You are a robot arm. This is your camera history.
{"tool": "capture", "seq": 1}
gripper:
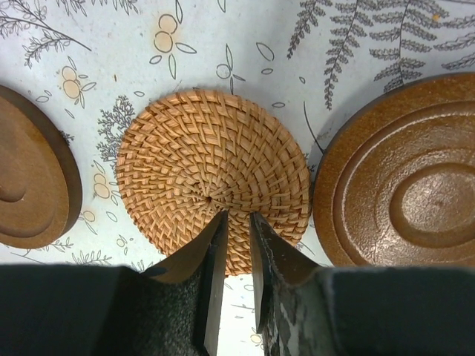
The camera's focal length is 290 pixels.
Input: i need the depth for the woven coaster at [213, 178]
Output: That's 5.8 inches.
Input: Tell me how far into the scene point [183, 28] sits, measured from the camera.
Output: Maybe 5.1 inches.
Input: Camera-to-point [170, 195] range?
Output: Roughly 6.2 inches.
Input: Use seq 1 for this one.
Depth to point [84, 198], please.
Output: Its depth is about 7.2 inches.
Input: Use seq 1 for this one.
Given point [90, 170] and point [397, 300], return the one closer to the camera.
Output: Point [397, 300] is nearer.
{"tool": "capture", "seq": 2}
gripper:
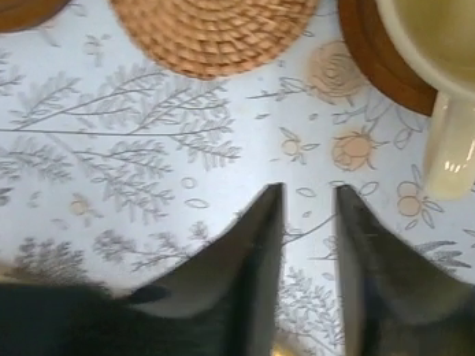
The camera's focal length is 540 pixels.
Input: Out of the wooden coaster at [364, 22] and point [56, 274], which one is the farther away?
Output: Looks like point [56, 274].
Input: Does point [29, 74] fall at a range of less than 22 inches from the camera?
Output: yes
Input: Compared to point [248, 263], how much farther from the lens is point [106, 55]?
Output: That's about 6.2 inches.
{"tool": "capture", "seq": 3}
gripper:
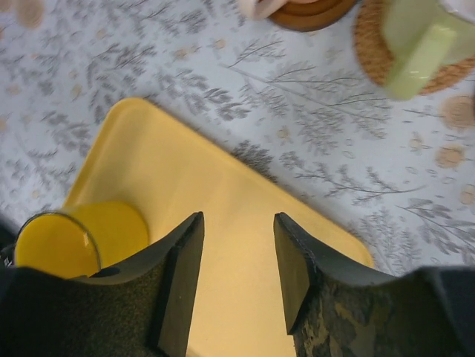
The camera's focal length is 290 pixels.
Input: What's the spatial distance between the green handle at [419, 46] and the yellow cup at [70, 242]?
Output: Just about 12.6 inches.
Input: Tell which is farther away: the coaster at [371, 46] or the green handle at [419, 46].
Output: I'd go with the coaster.
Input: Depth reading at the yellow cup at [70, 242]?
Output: Around 11.1 inches.
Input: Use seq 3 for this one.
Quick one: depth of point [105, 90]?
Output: It's about 12.4 inches away.
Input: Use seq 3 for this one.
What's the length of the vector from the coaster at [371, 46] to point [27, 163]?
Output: The distance is about 15.5 inches.
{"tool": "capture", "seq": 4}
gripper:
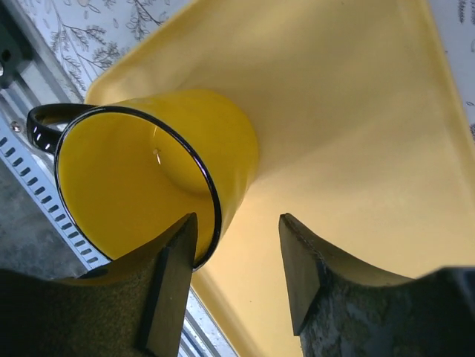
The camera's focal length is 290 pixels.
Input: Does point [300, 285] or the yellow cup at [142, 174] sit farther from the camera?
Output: My answer is the yellow cup at [142, 174].
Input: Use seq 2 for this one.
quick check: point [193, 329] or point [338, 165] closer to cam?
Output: It looks like point [193, 329] is nearer.
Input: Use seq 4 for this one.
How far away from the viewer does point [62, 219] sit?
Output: I'd say 11.5 inches.
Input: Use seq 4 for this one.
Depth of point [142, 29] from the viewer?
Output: The camera is 7.4 inches from point [142, 29].
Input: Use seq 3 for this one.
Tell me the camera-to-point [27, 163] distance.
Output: Approximately 13.6 inches.
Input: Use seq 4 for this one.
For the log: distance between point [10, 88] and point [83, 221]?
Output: 6.8 inches or so.
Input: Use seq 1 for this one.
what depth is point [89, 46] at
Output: Point [89, 46] sits about 5.6 inches away.
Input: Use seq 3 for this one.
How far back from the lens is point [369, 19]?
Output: Roughly 9.7 inches.
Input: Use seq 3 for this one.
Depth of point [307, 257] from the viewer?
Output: 3.4 inches from the camera.
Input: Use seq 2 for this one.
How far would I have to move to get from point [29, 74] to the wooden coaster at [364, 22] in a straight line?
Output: About 6.7 inches, straight-line.
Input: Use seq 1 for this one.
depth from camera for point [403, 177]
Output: Its depth is about 4.9 inches.
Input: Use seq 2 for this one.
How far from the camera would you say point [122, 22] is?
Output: Estimated at 10.2 inches.
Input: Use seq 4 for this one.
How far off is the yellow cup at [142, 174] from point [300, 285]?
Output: I'd say 5.2 inches.
